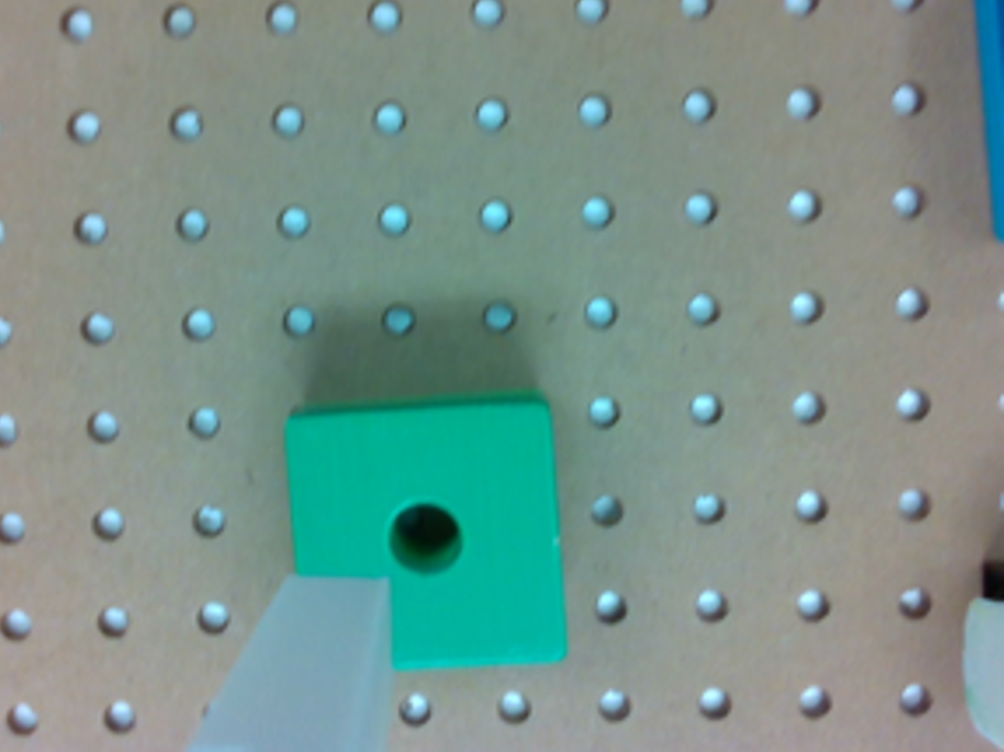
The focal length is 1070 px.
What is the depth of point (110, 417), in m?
0.270
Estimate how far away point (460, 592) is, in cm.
24.1
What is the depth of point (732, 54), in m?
0.262
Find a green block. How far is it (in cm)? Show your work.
Location: (432, 494)
Opposite edges: (417, 404), (434, 666)
Span in the image = √((434 - 417)² + (666 - 404)²) = 263 px
Actual span ≈ 5.9 cm
Distance from the camera = focal length · actual span / span in the image = 1070 · 5.9 / 263 = 24.0 cm
